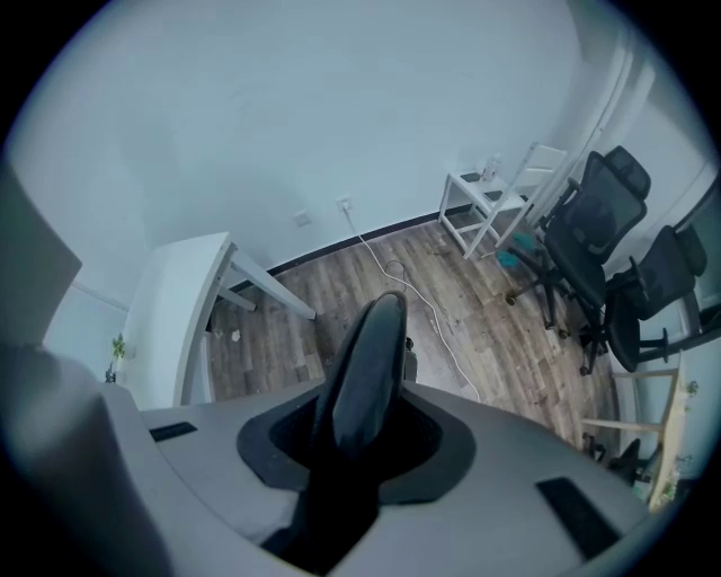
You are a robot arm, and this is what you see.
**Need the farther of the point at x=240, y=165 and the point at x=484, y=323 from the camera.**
I think the point at x=484, y=323.

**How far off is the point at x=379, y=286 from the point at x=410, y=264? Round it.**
Straight line: 28 centimeters.

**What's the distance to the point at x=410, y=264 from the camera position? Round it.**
Maybe 114 centimeters.

